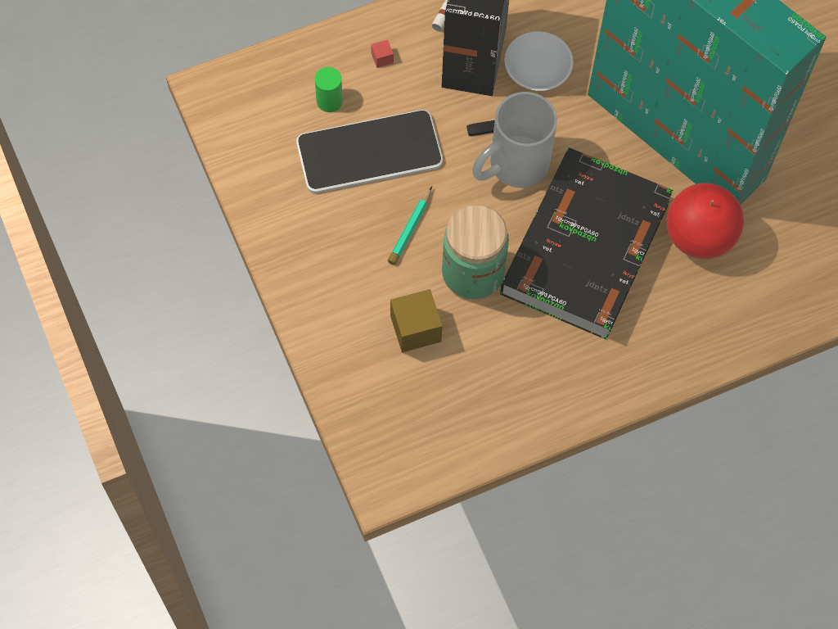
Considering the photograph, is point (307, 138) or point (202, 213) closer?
point (307, 138)

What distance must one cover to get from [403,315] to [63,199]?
1317mm

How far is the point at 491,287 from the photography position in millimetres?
1867

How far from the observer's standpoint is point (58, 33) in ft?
10.226

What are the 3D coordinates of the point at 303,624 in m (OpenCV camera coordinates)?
(-0.181, 0.485, 2.698)

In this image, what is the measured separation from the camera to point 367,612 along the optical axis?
8.882 ft

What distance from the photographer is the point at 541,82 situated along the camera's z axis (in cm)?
199.2

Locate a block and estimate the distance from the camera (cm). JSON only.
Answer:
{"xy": [416, 320], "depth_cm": 182.8}

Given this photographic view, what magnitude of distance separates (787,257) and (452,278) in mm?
378

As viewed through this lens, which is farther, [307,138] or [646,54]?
[307,138]

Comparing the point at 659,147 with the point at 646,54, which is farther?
the point at 659,147

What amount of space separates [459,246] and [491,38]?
24.7 cm

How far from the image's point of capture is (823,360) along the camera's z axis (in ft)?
9.461

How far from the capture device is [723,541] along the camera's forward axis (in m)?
2.759

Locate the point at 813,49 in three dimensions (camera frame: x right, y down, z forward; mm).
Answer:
(382, -256, 1669)

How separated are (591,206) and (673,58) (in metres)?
0.197

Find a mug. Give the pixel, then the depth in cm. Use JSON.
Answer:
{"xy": [521, 127], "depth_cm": 194.6}

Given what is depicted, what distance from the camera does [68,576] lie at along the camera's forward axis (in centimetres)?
272.4

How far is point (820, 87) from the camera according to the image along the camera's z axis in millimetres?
1998
